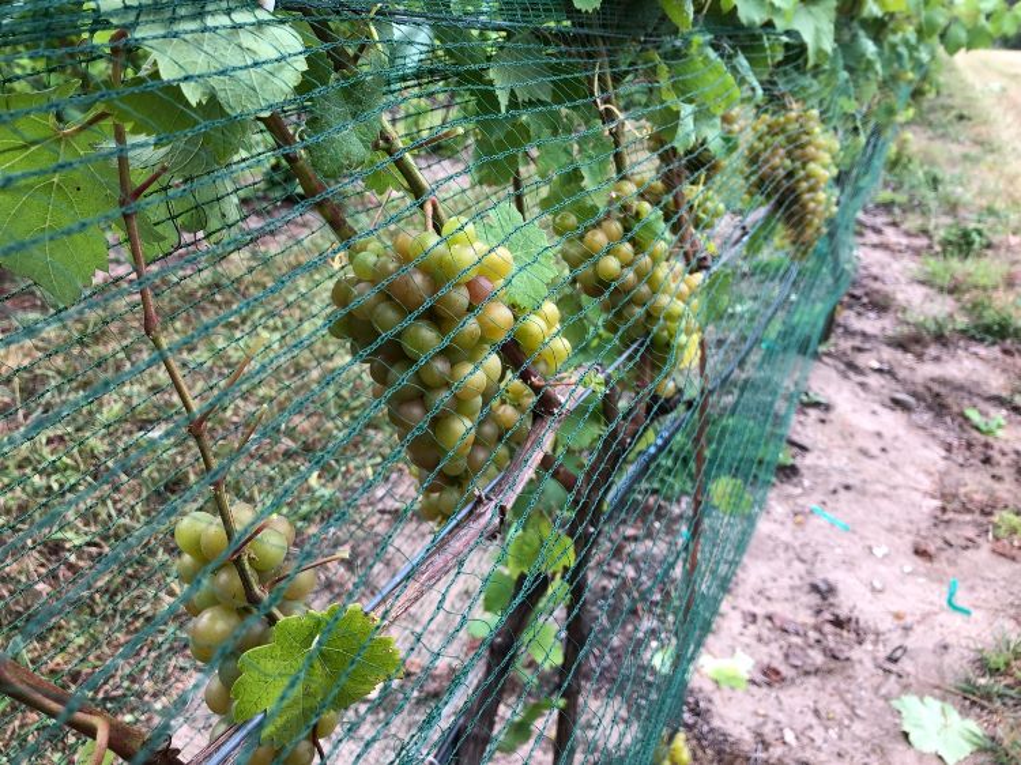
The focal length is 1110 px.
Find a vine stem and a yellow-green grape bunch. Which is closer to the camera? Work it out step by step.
Vine stem: at (159, 340), depth ~ 54.8 cm
Yellow-green grape bunch: at (434, 351), depth ~ 64.0 cm
Depths: 54.8 < 64.0
Closer: vine stem
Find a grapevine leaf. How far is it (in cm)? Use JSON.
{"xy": [312, 670], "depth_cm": 56.9}
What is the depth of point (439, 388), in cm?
66.9
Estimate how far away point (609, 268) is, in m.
0.893
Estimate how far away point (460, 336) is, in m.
0.667
